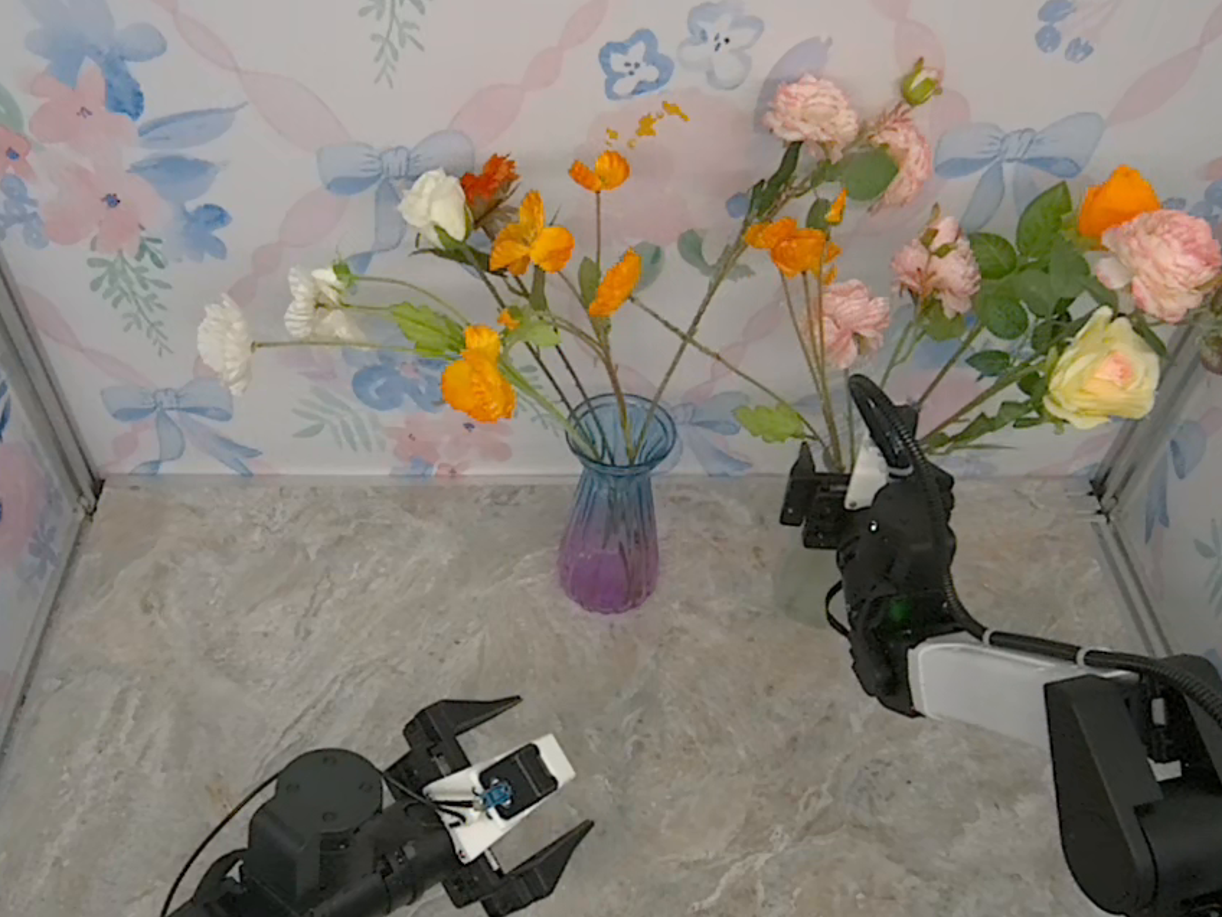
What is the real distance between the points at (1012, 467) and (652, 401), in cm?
53.5
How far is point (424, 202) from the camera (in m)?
0.835
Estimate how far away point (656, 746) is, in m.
1.022
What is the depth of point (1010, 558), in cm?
117.3
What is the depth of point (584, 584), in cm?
108.4
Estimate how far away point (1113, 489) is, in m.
1.249
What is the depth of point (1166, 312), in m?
0.709
